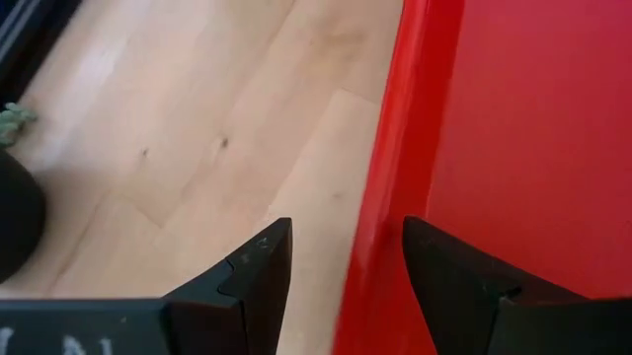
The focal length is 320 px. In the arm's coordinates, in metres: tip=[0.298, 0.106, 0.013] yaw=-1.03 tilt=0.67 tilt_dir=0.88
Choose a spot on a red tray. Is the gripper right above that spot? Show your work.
Red tray: pixel (501, 162)
Where the gripper would land: (357, 242)
Error right in the image ≈ 0.056 m
Error up in the image ≈ 0.028 m
Image right, in the arm's axes = (cos(yaw), sin(yaw)) = (cos(-1.03), sin(-1.03)) = (0.515, -0.857)
Image up, in the arm's axes = (-sin(yaw), cos(yaw)) = (0.857, 0.515)
Move = error right · image right + error up · image up = 0.056 · (0.515, -0.857) + 0.028 · (0.857, 0.515) = (0.053, -0.034) m
New position = tip + move = (0.298, 0.106) + (0.053, -0.034) = (0.351, 0.072) m
Length of the move = √(0.053² + (-0.034)²) = 0.063 m
Lined up (within 0.02 m)? 0.063 ≥ 0.02, so no
